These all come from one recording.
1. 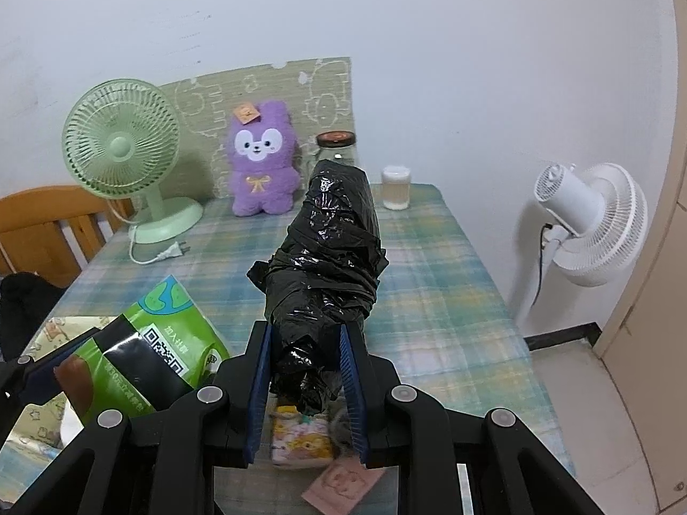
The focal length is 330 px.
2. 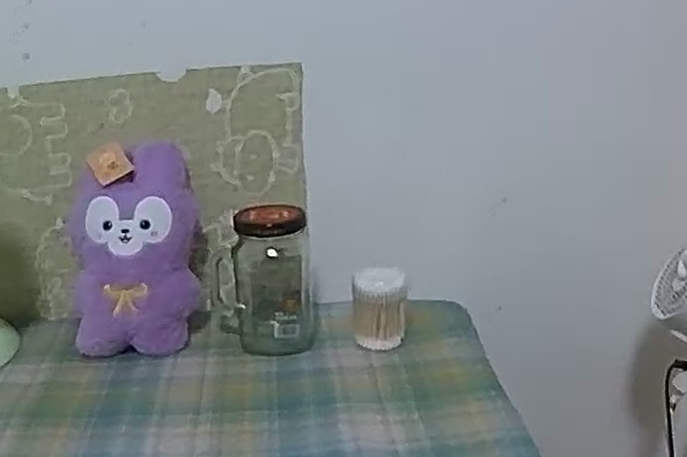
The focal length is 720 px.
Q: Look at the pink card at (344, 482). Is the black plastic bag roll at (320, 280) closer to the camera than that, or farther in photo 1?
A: closer
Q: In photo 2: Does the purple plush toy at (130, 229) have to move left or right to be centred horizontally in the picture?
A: right
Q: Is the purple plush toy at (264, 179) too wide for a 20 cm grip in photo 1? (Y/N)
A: N
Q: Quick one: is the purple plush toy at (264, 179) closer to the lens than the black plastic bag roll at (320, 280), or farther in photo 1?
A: farther
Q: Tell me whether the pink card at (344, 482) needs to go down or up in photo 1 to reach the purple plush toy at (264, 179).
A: up
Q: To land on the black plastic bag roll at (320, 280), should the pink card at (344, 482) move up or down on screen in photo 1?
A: up
